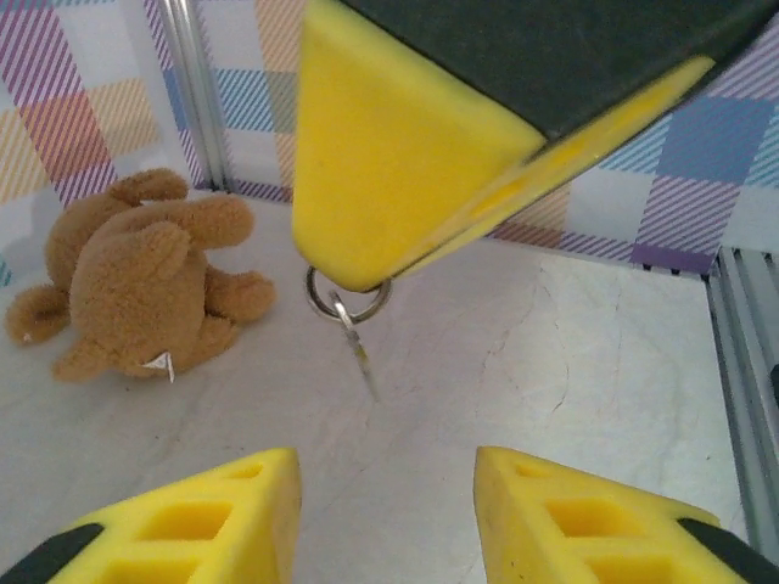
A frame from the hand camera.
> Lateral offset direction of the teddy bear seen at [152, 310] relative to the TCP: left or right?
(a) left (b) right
(a)
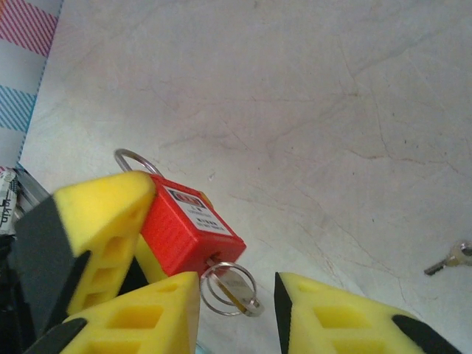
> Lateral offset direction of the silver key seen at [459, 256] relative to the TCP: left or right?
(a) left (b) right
(b)
